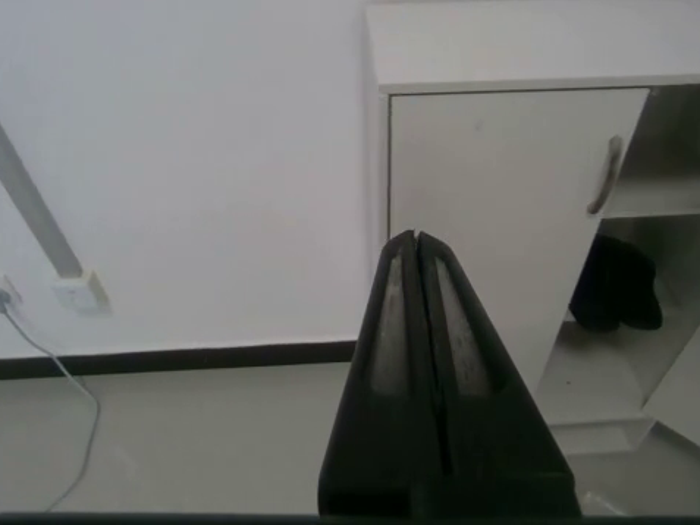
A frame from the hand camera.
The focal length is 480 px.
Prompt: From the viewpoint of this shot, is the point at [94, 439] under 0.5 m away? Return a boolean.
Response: False

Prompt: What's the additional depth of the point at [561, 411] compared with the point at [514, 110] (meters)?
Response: 0.373 m.

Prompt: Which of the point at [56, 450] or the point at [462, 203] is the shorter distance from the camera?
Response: The point at [462, 203].

